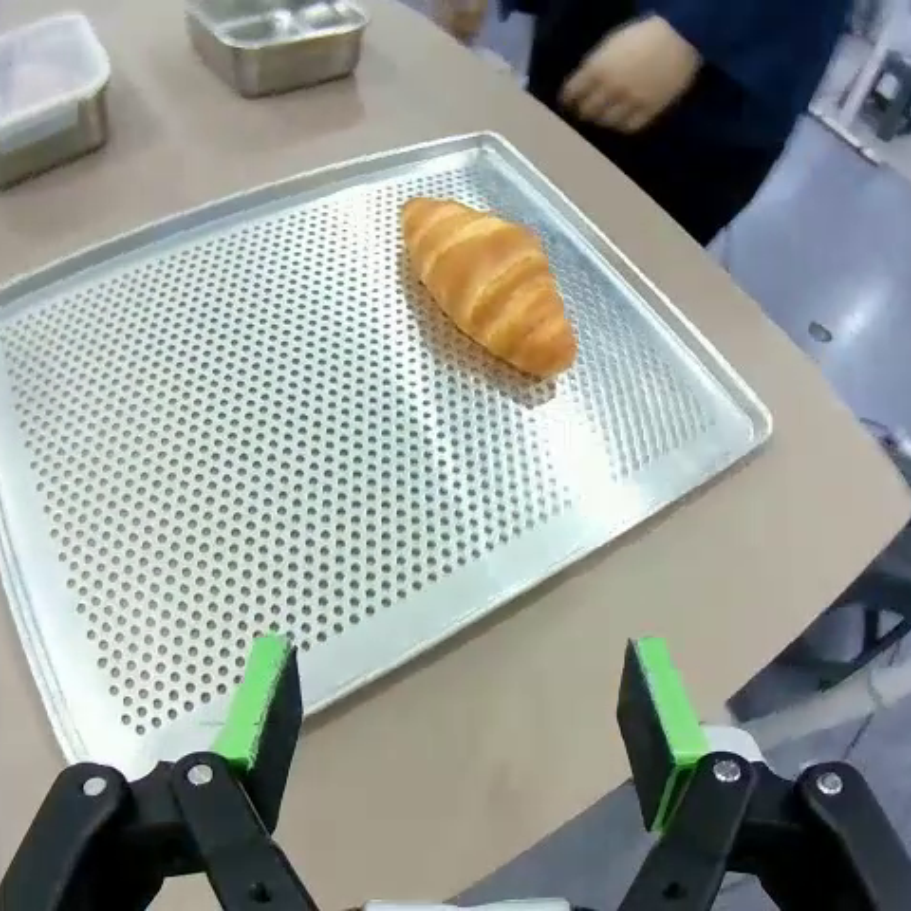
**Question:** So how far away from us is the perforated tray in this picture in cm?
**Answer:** 33.2 centimeters

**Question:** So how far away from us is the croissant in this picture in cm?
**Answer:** 35.7 centimeters

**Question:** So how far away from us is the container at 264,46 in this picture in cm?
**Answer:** 44.2 centimeters

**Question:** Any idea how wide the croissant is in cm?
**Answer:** 6.6 centimeters

